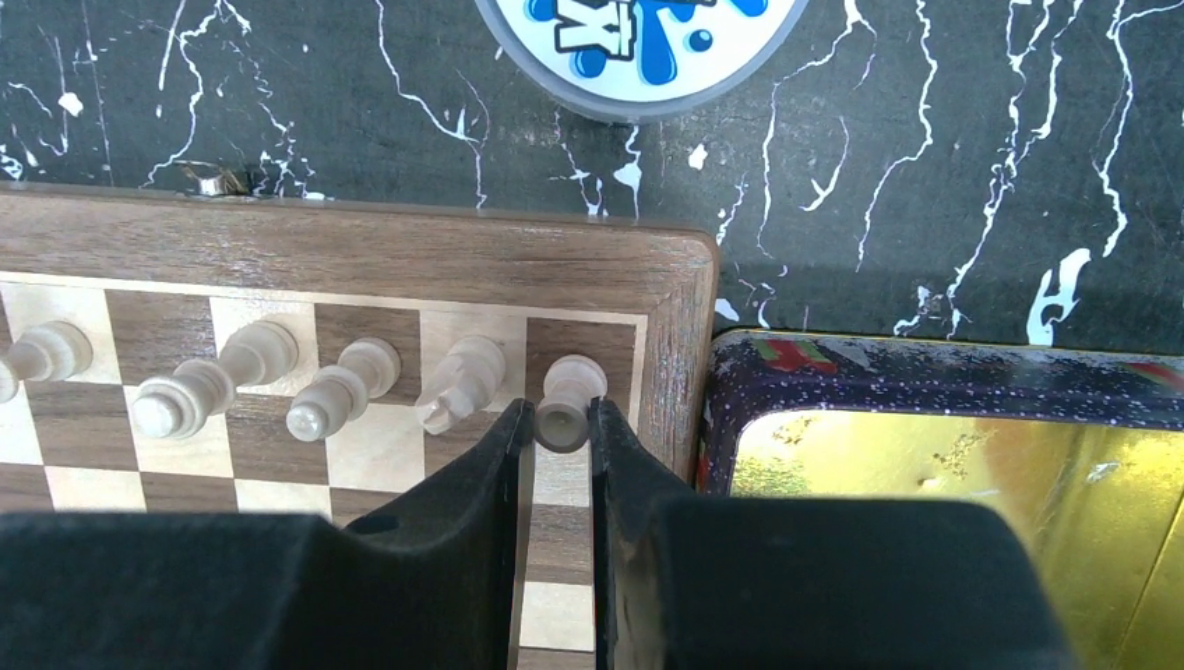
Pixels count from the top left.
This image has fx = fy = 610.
grip width for the small cream pawn seen at [331, 404] (centimeters): 1.4
distant one of the board, the small cream pawn seen at [331, 404]: board
est. distance the small cream pawn seen at [331, 404] to the board seen at [154, 268] (centimeters): 7.8
